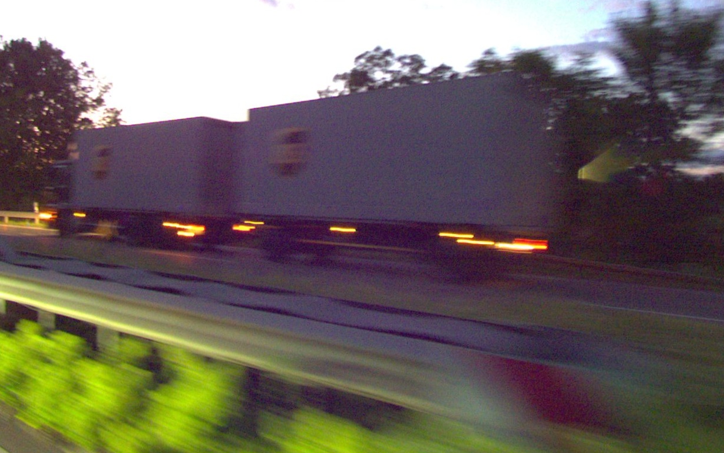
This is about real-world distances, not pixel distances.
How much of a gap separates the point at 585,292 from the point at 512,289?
1247mm

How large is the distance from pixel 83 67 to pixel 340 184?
30518 millimetres

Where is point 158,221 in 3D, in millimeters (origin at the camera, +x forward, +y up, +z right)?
(17724, 143, -6354)

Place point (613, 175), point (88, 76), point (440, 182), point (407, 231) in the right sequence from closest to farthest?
1. point (440, 182)
2. point (407, 231)
3. point (613, 175)
4. point (88, 76)

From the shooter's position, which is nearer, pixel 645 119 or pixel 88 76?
pixel 645 119

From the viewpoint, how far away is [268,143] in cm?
1480

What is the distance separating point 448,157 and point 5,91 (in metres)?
32.8

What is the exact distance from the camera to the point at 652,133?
1529 cm

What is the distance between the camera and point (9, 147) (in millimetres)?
32919

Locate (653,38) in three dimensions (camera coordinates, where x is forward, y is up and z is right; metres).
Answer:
(15.72, 4.65, 7.30)

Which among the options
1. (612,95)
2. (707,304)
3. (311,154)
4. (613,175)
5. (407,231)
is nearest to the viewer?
(707,304)

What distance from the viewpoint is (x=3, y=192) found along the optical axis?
3666cm

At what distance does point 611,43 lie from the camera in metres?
16.5

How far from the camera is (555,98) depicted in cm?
1135

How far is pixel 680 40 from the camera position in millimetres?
15251

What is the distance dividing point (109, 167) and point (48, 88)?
21406 mm

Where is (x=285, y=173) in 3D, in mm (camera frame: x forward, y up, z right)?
(14438, 1282, -1910)

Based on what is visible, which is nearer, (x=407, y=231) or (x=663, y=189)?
(x=407, y=231)

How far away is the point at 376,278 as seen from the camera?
12372 millimetres

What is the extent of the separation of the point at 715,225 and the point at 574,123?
5.93 metres

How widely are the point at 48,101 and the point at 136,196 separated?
78.2 feet

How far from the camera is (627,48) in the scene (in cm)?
1662

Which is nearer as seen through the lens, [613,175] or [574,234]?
[574,234]
